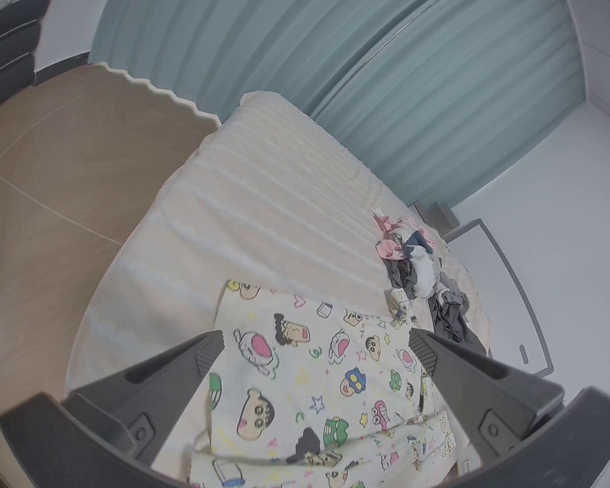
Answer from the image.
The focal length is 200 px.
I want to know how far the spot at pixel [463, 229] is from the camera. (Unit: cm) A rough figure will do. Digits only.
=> 160
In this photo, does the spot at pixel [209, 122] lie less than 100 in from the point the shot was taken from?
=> yes
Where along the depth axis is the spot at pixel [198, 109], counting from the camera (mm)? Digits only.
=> 1082
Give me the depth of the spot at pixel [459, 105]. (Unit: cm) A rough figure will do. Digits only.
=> 97
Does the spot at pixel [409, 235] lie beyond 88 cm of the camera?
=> no
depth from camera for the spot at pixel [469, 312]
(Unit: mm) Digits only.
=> 942
